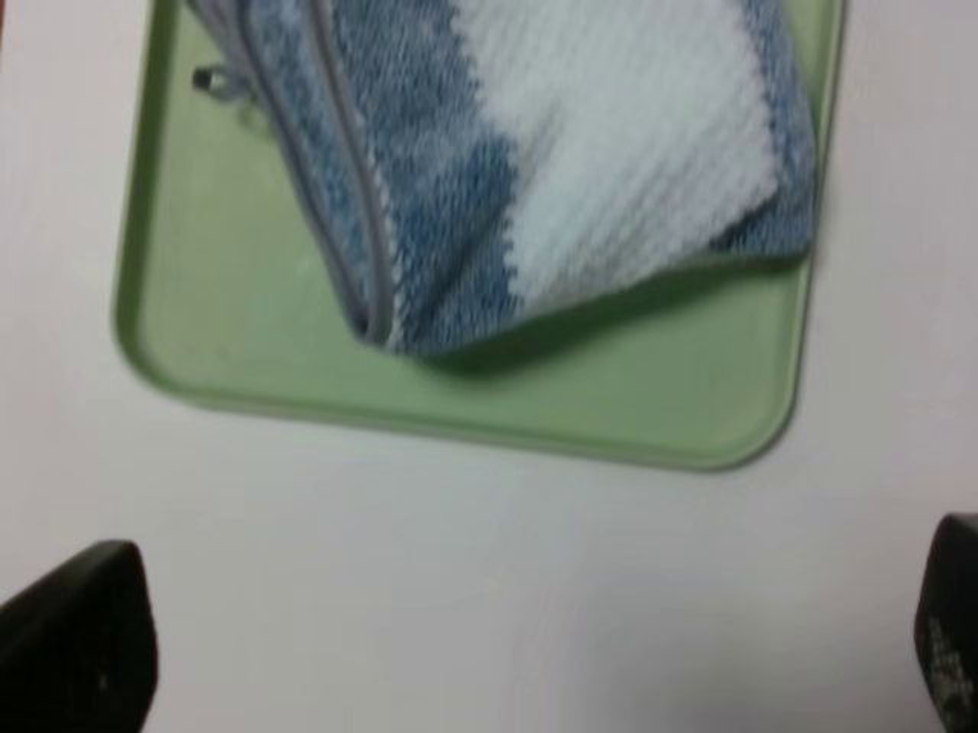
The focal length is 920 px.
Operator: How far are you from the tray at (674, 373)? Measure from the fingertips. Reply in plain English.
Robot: From the end effector fingertips to the tray it is 10.0 inches.
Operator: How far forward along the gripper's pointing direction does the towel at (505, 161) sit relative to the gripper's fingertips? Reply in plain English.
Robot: Projected onto the approach axis, the distance from the fingertips to the towel comes to 8.0 inches.
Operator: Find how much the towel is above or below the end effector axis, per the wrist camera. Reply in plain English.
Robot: For the arm to point straight at the towel, its up/down shift in the gripper's own frame is 0.8 inches up.
